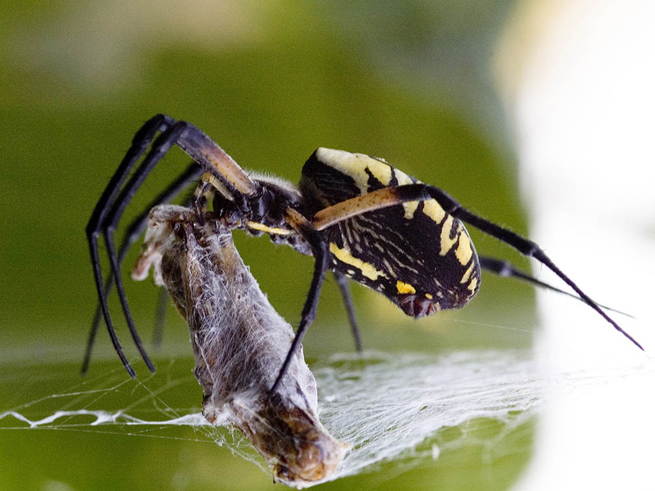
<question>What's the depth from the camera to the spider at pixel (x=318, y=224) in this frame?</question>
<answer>roughly 7.4 centimeters</answer>
